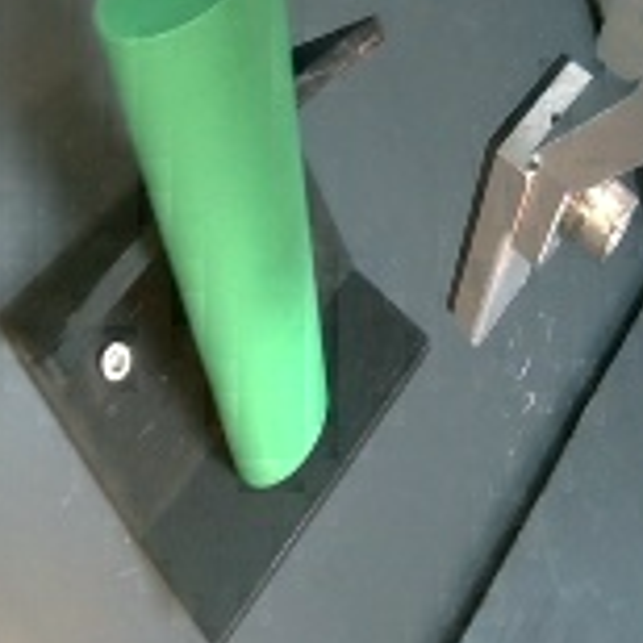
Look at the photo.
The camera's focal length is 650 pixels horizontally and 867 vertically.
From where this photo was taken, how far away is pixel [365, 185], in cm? 28.8
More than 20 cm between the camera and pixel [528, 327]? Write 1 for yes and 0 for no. 1
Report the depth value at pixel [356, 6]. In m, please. 0.278
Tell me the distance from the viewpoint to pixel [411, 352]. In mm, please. 261
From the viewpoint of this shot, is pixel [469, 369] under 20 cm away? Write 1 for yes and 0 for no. 0
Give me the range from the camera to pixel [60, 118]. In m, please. 0.212
